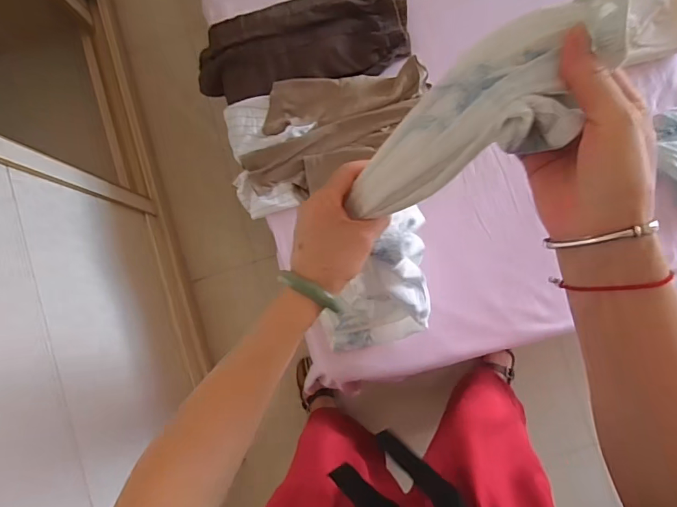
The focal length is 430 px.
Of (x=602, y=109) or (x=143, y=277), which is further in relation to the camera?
(x=143, y=277)

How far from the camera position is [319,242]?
365mm

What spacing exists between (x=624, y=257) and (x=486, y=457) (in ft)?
1.345

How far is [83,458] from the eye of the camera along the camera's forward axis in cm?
71.0

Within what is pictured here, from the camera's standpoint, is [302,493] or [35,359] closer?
[302,493]

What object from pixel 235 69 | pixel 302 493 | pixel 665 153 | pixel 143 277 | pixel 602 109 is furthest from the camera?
pixel 143 277

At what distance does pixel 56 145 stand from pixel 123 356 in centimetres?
97.9

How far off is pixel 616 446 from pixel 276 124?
2.541 feet

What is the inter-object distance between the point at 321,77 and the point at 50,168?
1.938 ft

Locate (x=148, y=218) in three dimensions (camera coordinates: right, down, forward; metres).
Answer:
(-0.536, -0.097, 1.223)

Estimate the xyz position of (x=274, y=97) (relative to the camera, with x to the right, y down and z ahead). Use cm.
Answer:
(-13.0, -31.4, 89.0)

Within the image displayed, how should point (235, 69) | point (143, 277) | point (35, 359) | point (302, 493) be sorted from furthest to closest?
1. point (143, 277)
2. point (235, 69)
3. point (35, 359)
4. point (302, 493)

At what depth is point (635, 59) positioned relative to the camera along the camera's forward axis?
816mm

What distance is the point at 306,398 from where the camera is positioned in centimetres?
124.7

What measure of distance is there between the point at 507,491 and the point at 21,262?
2.676 ft

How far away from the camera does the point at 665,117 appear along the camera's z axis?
82.6cm

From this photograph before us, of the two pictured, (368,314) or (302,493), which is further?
(368,314)

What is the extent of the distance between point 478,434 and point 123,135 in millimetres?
1249

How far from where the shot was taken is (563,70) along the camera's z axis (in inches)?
10.51

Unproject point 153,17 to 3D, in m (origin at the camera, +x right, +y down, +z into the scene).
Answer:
(-0.733, -0.932, 1.750)

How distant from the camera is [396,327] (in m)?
0.818

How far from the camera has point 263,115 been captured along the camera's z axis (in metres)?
0.908

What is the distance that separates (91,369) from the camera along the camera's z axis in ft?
2.624
